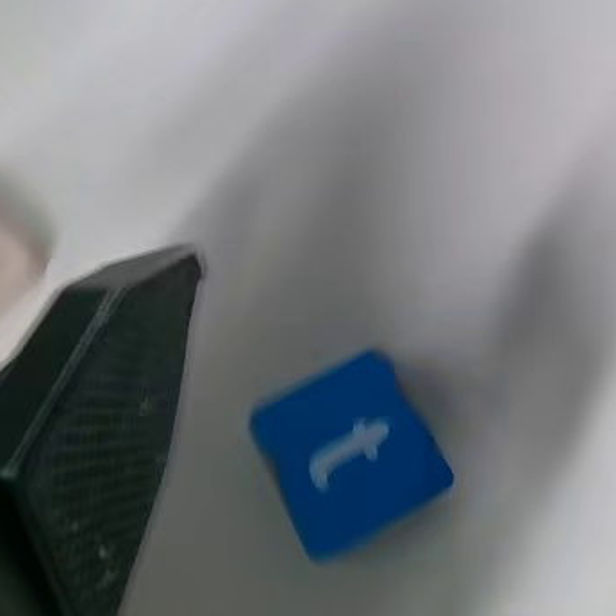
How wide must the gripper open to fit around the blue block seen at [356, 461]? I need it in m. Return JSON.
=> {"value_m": 0.03}
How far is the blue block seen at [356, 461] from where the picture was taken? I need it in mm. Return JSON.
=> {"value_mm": 128}
